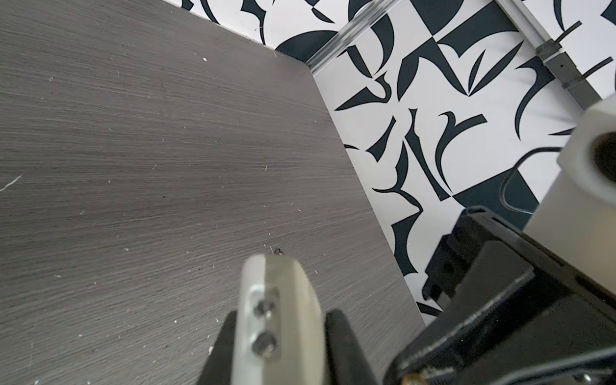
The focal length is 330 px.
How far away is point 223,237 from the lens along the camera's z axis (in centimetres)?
42.8

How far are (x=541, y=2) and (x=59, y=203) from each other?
862 mm

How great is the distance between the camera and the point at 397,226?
2.764ft

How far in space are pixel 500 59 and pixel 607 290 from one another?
0.682 m

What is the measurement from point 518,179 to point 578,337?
658 millimetres

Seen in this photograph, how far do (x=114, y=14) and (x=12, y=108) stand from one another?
0.707 ft

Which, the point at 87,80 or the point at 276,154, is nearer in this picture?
the point at 87,80

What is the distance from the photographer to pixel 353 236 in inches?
26.93

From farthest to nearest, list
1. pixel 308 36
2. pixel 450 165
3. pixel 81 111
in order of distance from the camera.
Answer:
pixel 308 36 > pixel 450 165 > pixel 81 111

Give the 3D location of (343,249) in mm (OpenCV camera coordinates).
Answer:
(63, 93, 631)

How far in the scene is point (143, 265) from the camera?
1.096 feet

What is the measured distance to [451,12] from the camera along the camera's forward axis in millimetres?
741

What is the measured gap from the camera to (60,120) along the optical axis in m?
0.318

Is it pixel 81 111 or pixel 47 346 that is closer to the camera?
pixel 47 346

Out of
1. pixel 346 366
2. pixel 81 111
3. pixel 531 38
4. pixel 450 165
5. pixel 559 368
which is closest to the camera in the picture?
pixel 346 366

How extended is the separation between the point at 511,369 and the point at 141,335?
0.297 m

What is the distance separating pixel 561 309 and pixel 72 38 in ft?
1.624

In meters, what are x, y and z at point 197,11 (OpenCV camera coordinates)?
(-0.226, -0.346, 0.615)

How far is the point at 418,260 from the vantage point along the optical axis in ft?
2.690

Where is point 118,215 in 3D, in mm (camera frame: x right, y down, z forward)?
(-197, 22, 333)

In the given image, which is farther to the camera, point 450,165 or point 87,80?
point 450,165

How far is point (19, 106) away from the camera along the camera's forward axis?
29.3 cm

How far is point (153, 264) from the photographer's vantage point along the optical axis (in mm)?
342
